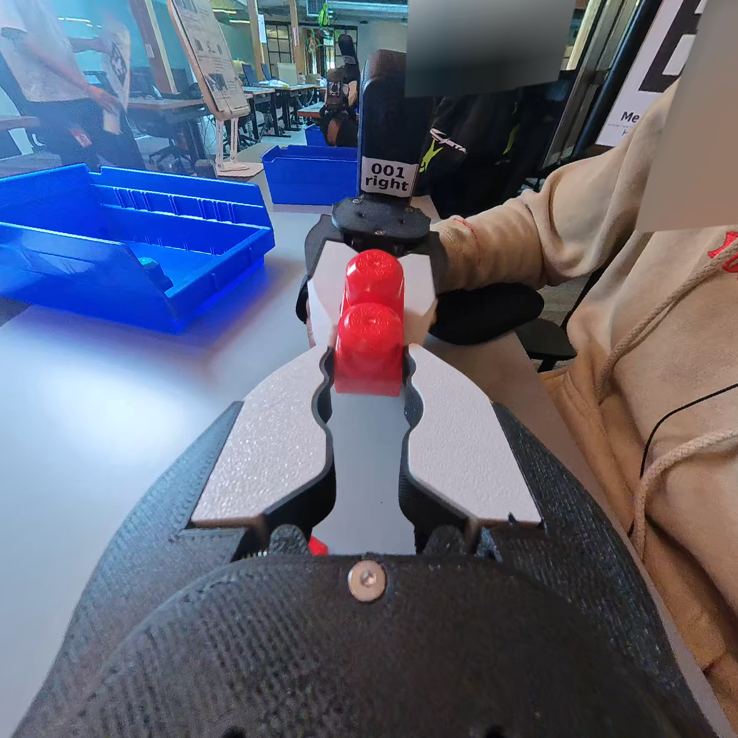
What's the camera depth reading for the red two-stud block at 369,339? Write numbers in words.
twelve centimetres
Distance between the spot at pixel 610,113 and the red two-stud block at 369,339 please
Write numbers in words.
sixty-five centimetres
What depth would a depth sensor at the camera report for the spot at pixel 311,137? Write numbers in words.
one hundred eighteen centimetres
Estimate how far from the lens the spot at pixel 687,376 is. Write numbers in words.
twenty-one centimetres
Need depth of the spot at pixel 652,559 from the camera. Write numbers in words.
twenty centimetres
For the spot at pixel 610,113 and the spot at pixel 7,5, whose distance to the camera is larger?
the spot at pixel 7,5
